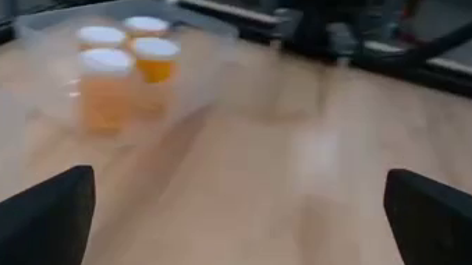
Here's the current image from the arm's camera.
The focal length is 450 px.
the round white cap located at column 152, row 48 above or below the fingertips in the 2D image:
above
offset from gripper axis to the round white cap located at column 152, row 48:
left: 0.064 metres / down: 0.034 metres
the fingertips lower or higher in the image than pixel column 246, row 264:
higher
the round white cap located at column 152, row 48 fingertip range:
0.346 metres
